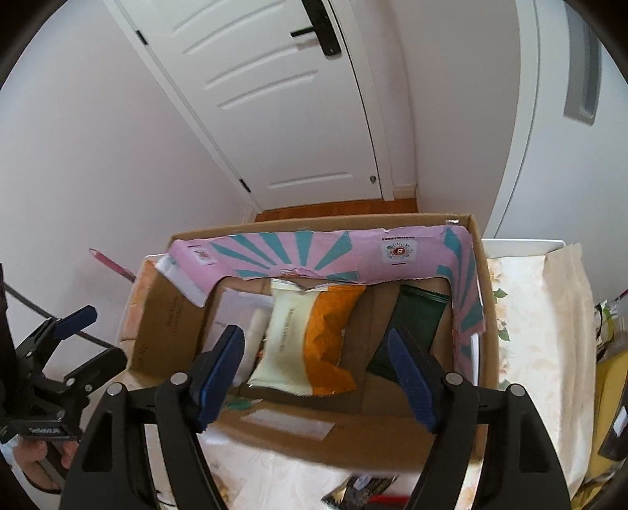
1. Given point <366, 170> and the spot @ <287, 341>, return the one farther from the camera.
point <366, 170>
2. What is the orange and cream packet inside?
It is inside an open cardboard box.
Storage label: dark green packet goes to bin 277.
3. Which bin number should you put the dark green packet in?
Bin 277.
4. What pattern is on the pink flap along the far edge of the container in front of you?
It has teal stripes fanning out like sun rays.
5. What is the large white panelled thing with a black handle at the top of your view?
It is a door.
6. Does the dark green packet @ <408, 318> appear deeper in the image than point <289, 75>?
no
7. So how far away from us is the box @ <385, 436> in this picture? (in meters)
0.127
